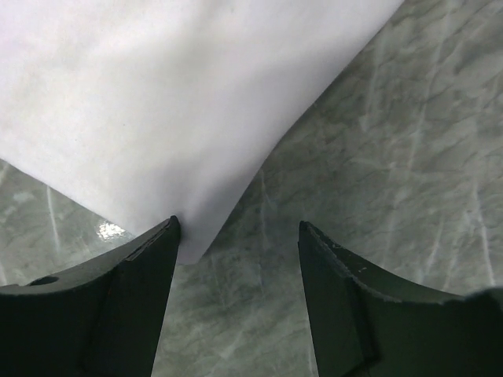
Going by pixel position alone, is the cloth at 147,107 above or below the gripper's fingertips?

above

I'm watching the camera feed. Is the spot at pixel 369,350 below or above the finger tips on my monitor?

below

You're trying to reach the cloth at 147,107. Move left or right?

left

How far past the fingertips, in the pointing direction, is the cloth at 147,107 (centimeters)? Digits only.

3.4

